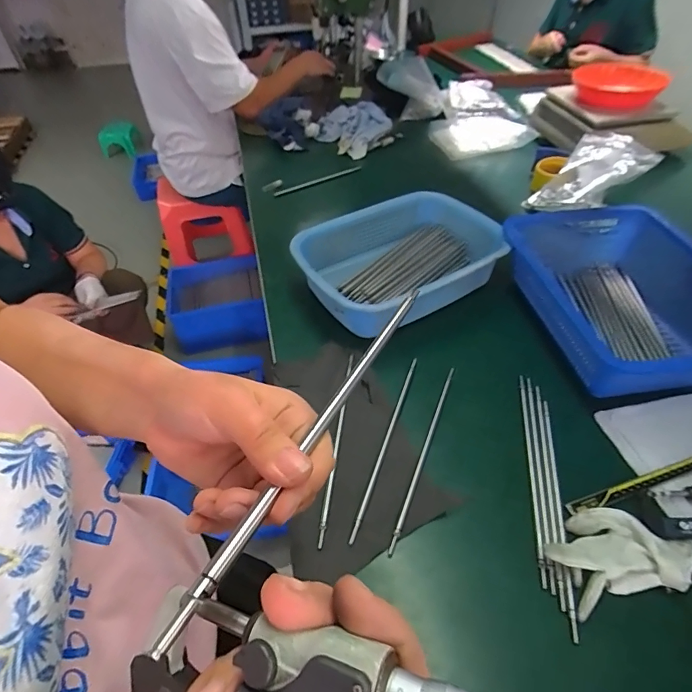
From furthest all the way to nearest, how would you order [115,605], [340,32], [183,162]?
1. [340,32]
2. [183,162]
3. [115,605]

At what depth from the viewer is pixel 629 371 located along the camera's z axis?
1.608 ft

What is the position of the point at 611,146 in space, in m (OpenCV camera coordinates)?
(0.531, -0.398, 0.850)

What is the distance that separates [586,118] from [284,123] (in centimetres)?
73.2

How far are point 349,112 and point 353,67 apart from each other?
372 mm

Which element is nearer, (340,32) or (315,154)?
(315,154)

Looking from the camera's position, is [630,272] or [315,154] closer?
[630,272]

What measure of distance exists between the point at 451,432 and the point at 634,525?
0.210 meters

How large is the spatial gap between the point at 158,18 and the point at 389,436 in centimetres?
114.2

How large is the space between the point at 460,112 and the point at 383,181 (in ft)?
0.987

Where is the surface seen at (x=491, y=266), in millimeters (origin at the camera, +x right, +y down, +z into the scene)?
(238, -130, 694)

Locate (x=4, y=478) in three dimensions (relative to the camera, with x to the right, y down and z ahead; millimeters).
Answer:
(-146, 56, 181)

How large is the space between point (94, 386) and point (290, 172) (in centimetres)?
103.9

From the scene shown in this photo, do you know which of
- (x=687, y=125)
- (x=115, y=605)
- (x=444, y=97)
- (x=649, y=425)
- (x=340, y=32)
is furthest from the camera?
(x=340, y=32)

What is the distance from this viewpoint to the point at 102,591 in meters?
0.242

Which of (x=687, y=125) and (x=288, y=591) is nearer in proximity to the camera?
(x=288, y=591)

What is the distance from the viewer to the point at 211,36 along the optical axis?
1022 millimetres

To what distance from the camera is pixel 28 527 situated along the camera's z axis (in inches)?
7.25

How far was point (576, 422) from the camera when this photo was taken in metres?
0.560

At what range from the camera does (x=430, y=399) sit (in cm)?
59.3

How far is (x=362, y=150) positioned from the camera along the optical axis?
108.8 centimetres

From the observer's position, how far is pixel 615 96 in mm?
916

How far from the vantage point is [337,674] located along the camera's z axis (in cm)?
11.5
